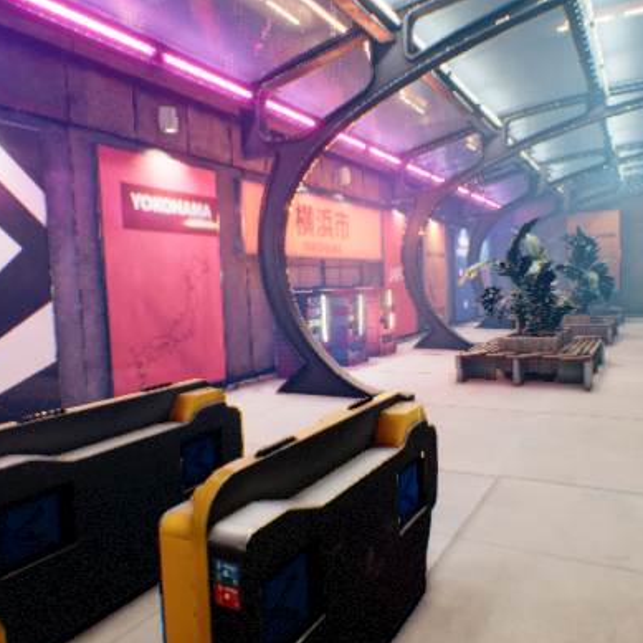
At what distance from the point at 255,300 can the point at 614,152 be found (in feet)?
52.0

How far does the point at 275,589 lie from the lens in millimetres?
2324

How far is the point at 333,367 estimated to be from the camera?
1028 cm

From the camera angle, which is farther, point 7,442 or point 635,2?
point 635,2

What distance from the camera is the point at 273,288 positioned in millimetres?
10970

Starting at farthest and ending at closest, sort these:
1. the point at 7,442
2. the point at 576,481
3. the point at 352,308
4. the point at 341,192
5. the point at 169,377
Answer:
the point at 341,192
the point at 352,308
the point at 169,377
the point at 576,481
the point at 7,442

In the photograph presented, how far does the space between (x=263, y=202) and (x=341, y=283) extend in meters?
5.23

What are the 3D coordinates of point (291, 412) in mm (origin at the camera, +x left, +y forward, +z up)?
(469, 9317, -1576)

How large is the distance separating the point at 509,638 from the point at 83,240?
27.0 feet

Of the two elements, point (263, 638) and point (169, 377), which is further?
point (169, 377)

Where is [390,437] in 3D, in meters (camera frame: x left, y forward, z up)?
(-0.47, 3.43, -0.76)

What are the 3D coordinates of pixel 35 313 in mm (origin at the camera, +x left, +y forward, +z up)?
(4062, 8134, 124)

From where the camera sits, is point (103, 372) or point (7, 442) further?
point (103, 372)

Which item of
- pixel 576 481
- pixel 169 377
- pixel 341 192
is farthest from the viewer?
pixel 341 192

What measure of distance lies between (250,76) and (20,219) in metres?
6.50

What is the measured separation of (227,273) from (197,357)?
6.60ft

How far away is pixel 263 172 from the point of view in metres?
12.6

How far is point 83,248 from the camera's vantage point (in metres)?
8.91

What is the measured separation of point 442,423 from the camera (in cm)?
795

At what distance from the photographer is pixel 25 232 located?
8.01 metres

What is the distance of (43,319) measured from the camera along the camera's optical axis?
823 centimetres

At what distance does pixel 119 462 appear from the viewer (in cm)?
388

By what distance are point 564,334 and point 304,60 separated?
801cm
